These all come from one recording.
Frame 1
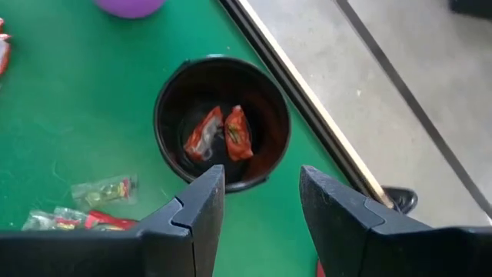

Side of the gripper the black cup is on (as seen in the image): left
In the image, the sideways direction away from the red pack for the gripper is right.
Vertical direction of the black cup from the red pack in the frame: up
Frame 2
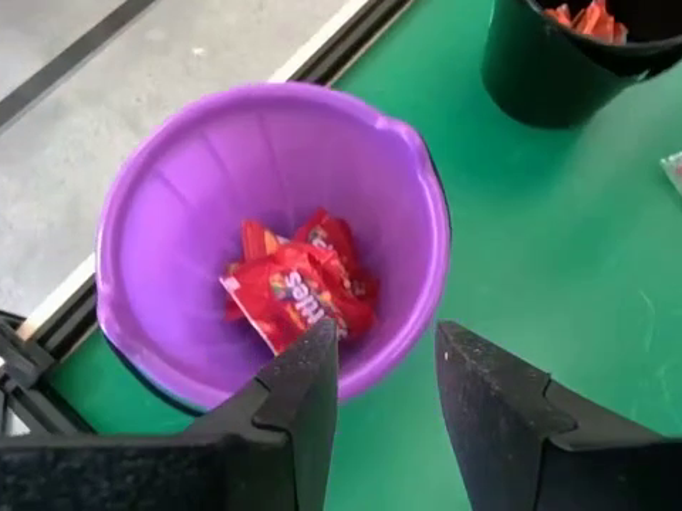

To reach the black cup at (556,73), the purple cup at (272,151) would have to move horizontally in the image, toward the right.
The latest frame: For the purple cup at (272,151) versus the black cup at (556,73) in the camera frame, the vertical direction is down.
